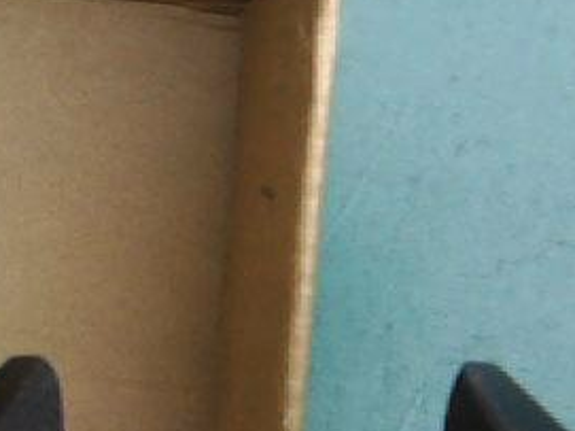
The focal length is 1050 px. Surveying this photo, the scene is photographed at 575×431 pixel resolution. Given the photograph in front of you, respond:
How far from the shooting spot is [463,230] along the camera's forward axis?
265 mm

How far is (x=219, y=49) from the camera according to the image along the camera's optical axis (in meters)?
0.257

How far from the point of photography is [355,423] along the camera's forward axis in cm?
26.4

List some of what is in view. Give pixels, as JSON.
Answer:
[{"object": "side wall", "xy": [276, 228]}]

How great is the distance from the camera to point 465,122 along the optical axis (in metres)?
0.264

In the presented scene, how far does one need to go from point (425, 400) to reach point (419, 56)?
86 mm

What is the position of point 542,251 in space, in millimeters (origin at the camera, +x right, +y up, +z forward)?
(64, -9, 267)

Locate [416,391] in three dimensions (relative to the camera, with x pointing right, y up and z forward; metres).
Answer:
(0.032, -0.044, 0.265)

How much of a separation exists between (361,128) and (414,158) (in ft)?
0.050

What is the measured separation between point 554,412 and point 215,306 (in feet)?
0.291

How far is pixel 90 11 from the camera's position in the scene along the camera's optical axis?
0.835 ft

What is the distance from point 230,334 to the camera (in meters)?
0.247

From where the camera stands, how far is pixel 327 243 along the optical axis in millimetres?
262

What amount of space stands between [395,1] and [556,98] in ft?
0.156

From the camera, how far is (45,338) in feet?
0.838
